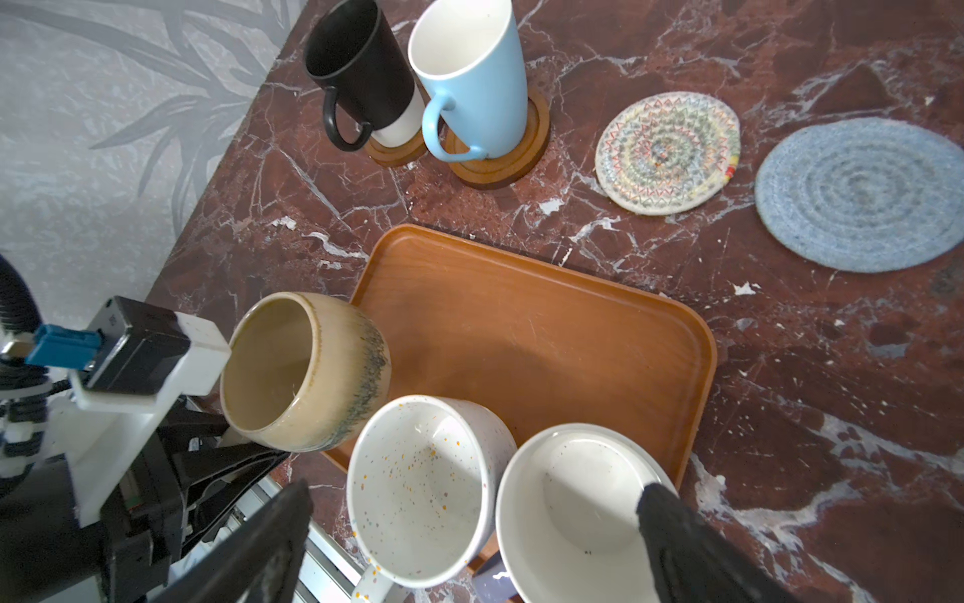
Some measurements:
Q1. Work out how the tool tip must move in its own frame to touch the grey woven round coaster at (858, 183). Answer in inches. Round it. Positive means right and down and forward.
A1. [10, -2, 7]

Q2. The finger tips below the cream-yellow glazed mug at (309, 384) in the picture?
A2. yes

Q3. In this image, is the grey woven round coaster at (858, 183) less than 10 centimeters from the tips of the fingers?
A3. no

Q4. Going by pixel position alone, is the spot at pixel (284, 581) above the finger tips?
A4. no

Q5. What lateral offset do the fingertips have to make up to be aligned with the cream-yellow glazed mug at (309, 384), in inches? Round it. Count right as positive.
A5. -4

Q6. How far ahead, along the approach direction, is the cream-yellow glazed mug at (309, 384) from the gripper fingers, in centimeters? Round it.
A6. 10

